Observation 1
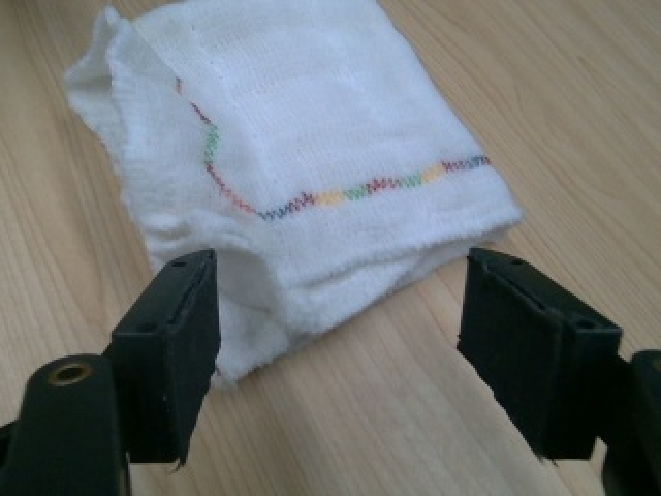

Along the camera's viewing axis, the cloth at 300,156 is 0.16 meters out.
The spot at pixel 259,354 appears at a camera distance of 0.14 meters.
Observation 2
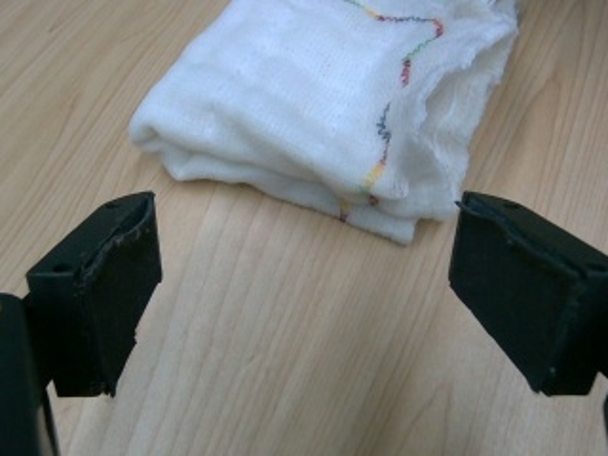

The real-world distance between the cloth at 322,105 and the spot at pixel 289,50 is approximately 0.03 meters.
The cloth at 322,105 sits 0.17 meters from the camera.
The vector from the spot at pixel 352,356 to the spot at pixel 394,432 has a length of 0.03 meters.
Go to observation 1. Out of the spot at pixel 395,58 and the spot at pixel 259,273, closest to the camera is the spot at pixel 259,273.
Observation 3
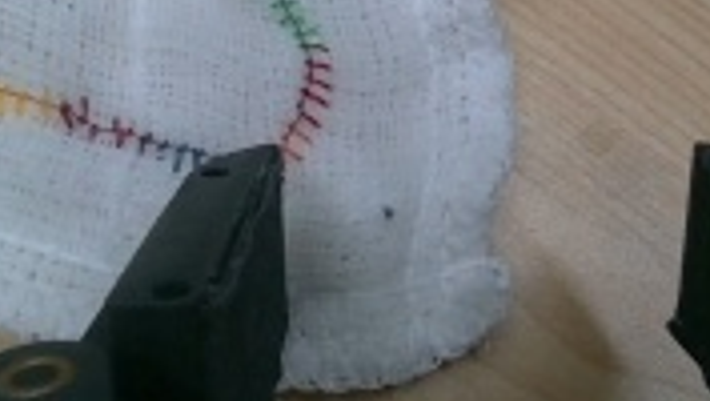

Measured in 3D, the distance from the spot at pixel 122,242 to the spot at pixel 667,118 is 0.08 meters.
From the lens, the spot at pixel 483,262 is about 0.12 meters away.
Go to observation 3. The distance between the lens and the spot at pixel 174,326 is 0.07 meters.
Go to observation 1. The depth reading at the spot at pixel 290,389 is 0.15 meters.
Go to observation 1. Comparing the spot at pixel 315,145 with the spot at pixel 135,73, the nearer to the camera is the spot at pixel 135,73.
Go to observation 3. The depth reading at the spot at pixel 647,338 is 0.12 meters.
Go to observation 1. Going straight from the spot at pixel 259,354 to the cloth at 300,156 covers 0.07 meters.
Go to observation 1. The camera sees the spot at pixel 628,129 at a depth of 0.26 meters.
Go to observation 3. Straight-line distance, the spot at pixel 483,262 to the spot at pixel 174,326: 0.06 meters.
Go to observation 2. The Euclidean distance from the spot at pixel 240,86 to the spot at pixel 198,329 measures 0.10 meters.
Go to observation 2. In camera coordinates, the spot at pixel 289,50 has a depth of 0.18 meters.
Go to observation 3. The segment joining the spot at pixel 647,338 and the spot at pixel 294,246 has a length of 0.05 meters.
